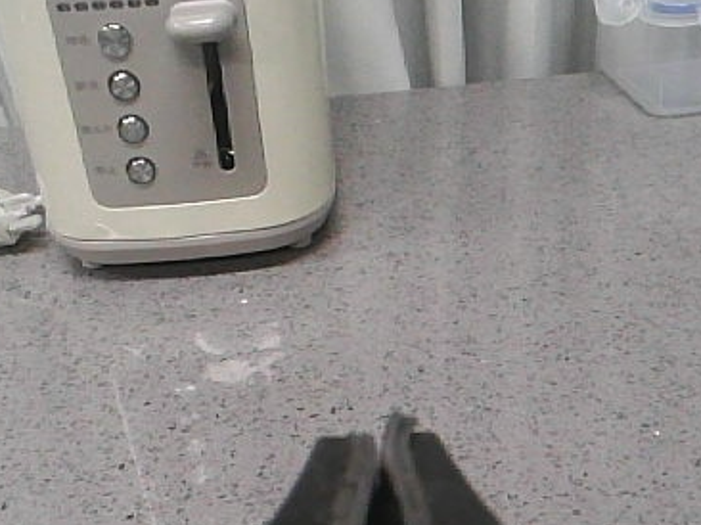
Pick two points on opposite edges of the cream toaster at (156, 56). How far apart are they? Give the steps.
Actual size ≈ 14.4 cm
Endpoints: (6, 70), (320, 41)
Size in pixels = √((320 - 6)² + (70 - 41)²) = 315 px
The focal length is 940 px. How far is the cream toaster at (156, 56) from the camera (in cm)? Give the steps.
Depth = focal length · actual size / size in pixels = 940 · 14.4 / 315 = 43.0 cm
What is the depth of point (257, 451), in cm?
36.2
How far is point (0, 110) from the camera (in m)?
0.68
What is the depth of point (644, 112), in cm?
63.6
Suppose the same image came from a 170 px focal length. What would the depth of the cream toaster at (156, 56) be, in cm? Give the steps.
Depth = focal length · actual size / size in pixels = 170 · 14.4 / 315 = 7.8 cm
